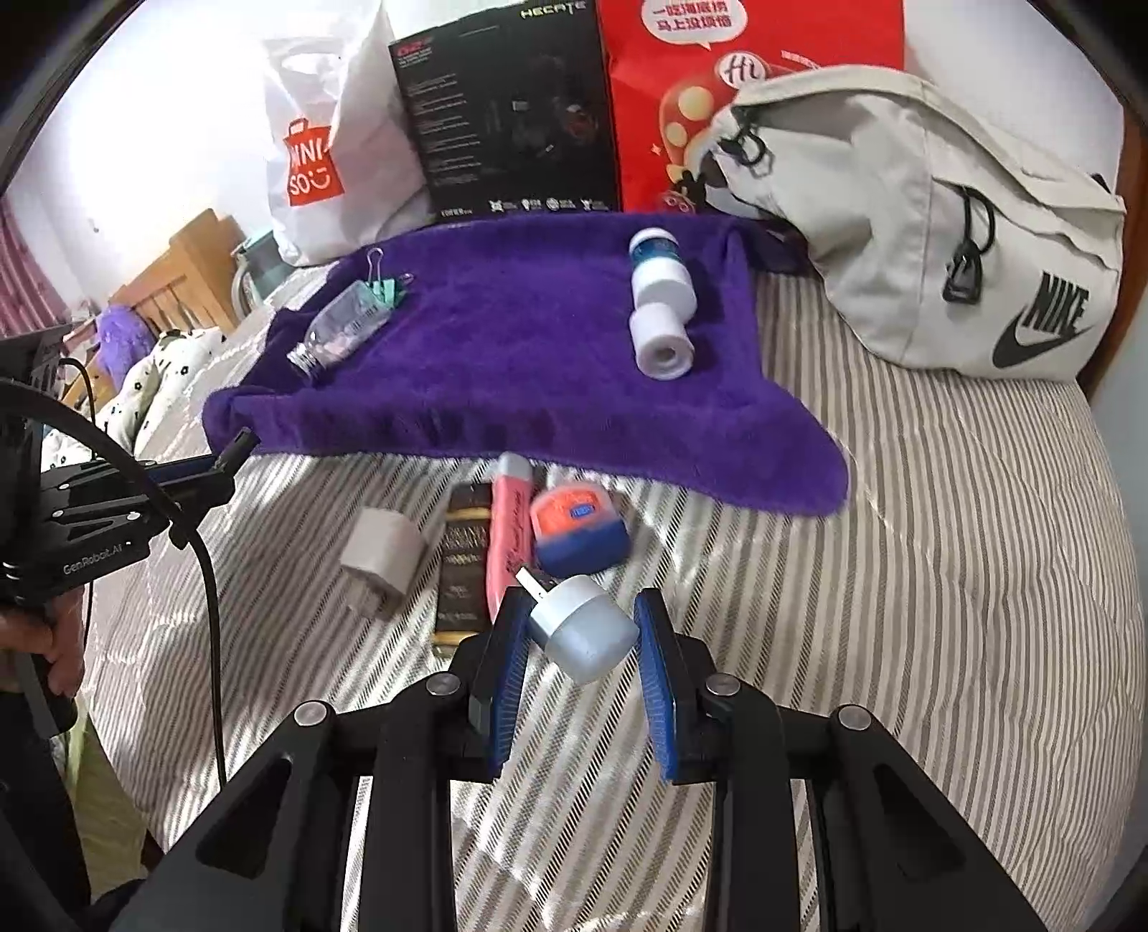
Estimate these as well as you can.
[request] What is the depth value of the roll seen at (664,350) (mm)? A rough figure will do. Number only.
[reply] 211
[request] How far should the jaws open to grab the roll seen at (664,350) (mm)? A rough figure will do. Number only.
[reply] 26
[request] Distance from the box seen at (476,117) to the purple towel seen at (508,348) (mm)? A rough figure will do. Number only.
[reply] 267
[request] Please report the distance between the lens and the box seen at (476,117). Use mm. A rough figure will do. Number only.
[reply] 293
